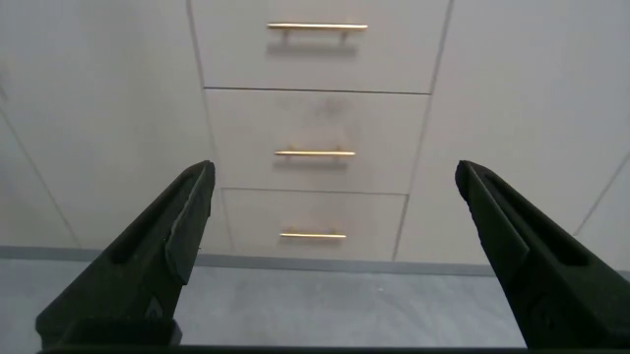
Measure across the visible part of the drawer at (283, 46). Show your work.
True size ≈ 38.4 cm
Endpoints: (199, 46), (438, 46)
Size in pixels = 438 − 199 = 239 px
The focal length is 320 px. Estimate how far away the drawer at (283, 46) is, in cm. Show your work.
Depth = focal length × true size / size in pixels = 320 × 38.4 / 239 = 51.4 cm
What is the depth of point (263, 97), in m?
0.57
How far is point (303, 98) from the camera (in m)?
0.57
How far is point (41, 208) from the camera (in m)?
0.77
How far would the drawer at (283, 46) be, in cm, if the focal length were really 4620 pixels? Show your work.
Depth = focal length × true size / size in pixels = 4620 × 38.4 / 239 = 742.3 cm
